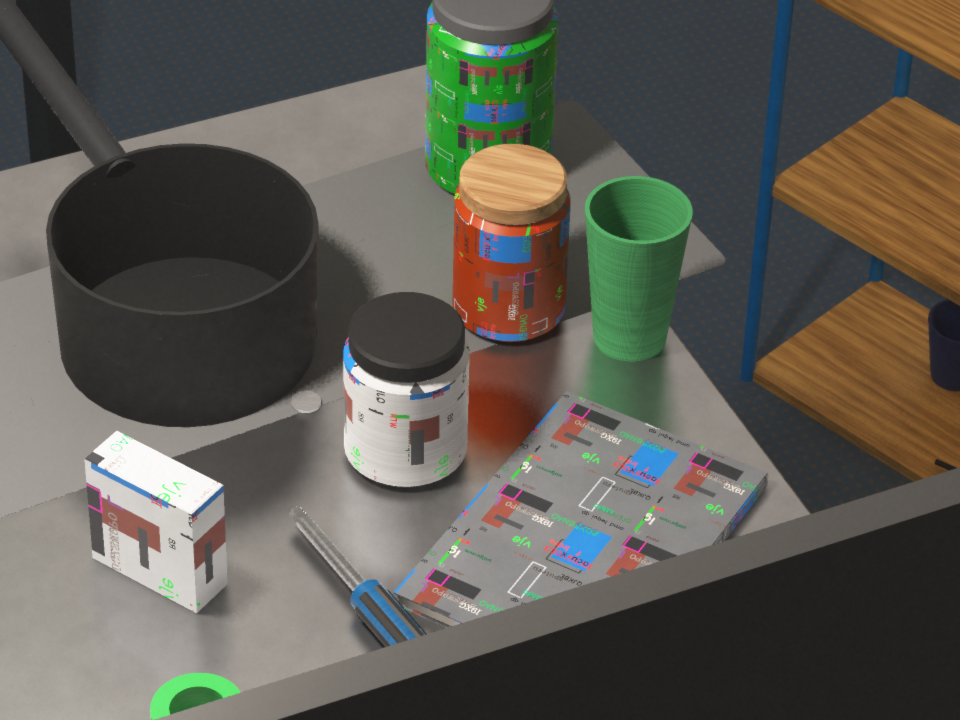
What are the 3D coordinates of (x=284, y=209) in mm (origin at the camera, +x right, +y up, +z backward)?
(-126, 97, -2064)

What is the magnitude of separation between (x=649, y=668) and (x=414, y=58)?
2542mm

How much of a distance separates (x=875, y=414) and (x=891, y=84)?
61.1 cm

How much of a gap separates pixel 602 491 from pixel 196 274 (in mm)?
333

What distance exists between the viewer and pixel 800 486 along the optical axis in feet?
10.955

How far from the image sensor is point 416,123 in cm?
224.6

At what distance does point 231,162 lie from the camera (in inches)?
81.43

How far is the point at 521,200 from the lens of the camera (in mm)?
2002

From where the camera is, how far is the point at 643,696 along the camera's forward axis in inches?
55.56

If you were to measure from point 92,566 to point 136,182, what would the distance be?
288mm

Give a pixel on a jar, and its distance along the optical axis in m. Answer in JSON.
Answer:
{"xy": [406, 389], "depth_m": 1.911}

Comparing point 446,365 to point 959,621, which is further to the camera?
point 446,365

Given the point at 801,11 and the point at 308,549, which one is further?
the point at 801,11

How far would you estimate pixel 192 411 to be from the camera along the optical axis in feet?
6.551

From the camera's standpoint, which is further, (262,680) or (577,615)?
(262,680)

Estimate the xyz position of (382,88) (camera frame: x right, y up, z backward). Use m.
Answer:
(-0.069, 0.193, -2.275)

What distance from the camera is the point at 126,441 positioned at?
1.874 meters

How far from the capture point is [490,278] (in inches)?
80.04
